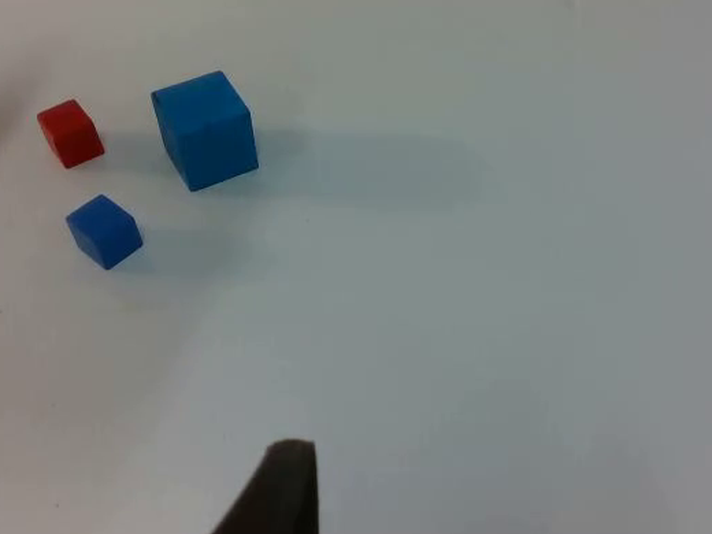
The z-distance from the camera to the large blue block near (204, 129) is 51.6 cm.
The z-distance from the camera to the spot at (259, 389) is 44.9 cm.
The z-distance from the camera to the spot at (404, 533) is 39.5 cm.
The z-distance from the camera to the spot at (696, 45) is 64.8 cm.
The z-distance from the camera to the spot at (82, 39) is 66.6 cm.
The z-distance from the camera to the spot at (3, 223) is 53.3 cm.
